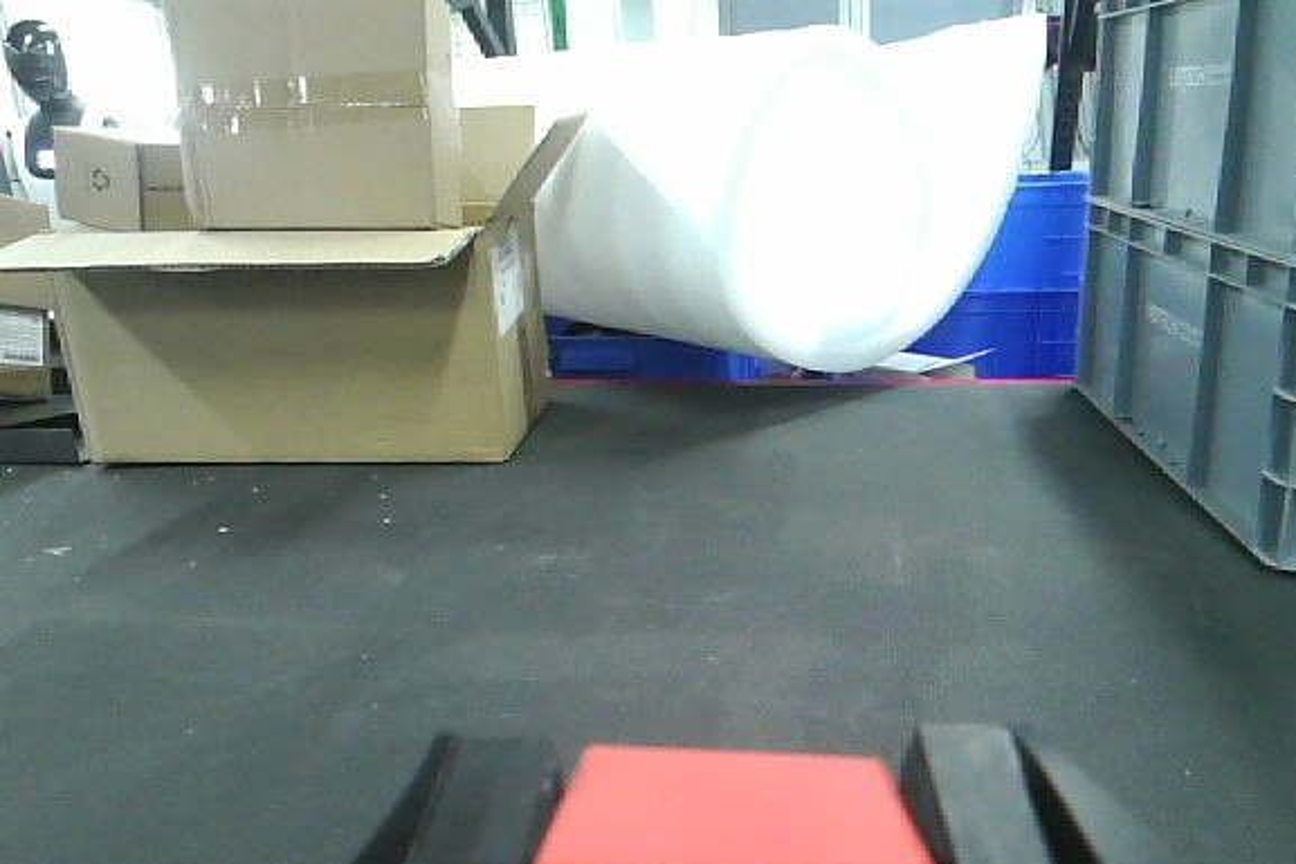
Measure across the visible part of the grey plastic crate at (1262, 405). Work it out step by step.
True span ≈ 21.1 cm
Edge pixels: (1250, 545), (1275, 259)
Span in pixels = √((1275 - 1250)² + (545 - 259)²) = 287 px
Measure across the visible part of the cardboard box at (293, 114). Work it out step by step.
True span ≈ 24.9 cm
Edge pixels: (180, 114), (454, 114)
Span in pixels = 454 - 180 = 274 px
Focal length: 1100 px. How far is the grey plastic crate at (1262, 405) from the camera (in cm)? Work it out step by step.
Depth = focal length × true span / span in pixels = 1100 × 21.1 / 287 = 80.9 cm
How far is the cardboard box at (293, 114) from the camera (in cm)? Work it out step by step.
Depth = focal length × true span / span in pixels = 1100 × 24.9 / 274 = 100.0 cm
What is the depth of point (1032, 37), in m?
1.346
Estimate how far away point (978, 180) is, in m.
1.336
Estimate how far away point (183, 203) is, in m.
1.122
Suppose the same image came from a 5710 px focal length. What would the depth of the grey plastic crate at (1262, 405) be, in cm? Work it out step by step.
Depth = focal length × true span / span in pixels = 5710 × 21.1 / 287 = 419.8 cm
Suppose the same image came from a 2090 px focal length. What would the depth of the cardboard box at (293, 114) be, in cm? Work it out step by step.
Depth = focal length × true span / span in pixels = 2090 × 24.9 / 274 = 189.9 cm
